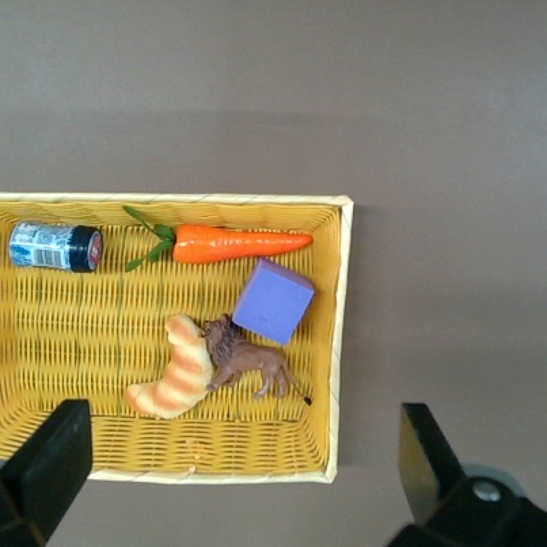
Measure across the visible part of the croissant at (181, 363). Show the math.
Physical size ~ 10.2 cm
Edges: (152, 414), (200, 333)
Size in the image = sqrt((200 - 152)**2 + (414 - 333)**2) = 94 px
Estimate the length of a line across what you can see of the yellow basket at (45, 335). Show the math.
Physical size ~ 29.1 cm
Edges: (149, 481), (151, 194)
Size in the image = sqrt((151 - 149)**2 + (481 - 194)**2) = 287 px
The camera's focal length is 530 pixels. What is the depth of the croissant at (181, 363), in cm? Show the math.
Depth = focal length * physical size / size in the image = 530 * 10.2 / 94 = 57.5 cm
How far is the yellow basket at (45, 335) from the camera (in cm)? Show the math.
Depth = focal length * physical size / size in the image = 530 * 29.1 / 287 = 53.7 cm
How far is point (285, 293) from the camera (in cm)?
51.5
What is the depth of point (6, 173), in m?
0.56
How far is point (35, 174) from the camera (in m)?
0.56
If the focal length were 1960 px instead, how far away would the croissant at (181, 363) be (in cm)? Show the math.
Depth = focal length * physical size / size in the image = 1960 * 10.2 / 94 = 212.7 cm
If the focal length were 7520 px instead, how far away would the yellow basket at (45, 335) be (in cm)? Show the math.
Depth = focal length * physical size / size in the image = 7520 * 29.1 / 287 = 762.5 cm
